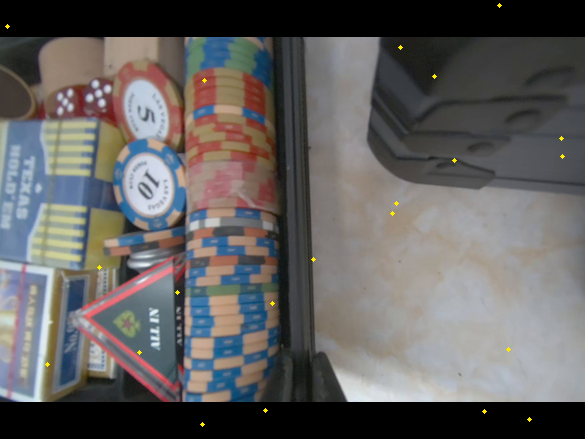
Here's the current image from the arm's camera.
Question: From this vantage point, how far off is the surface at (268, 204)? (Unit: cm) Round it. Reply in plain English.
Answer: Roughly 9cm.

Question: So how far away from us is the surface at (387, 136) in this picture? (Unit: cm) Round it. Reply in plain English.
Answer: About 8cm from the camera.

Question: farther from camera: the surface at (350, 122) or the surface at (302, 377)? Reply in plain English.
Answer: The surface at (350, 122) is further away.

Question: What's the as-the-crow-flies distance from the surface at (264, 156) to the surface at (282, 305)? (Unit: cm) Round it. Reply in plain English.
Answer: Straight line: 6cm.

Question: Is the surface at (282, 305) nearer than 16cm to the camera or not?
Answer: yes

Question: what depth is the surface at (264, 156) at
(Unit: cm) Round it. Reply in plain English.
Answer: About 9cm from the camera.

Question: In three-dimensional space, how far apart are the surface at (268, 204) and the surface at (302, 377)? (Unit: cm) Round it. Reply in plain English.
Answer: Close to 6cm.

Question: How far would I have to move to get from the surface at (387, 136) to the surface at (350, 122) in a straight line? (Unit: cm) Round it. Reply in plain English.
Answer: Approximately 4cm.

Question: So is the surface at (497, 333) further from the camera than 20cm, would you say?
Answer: no

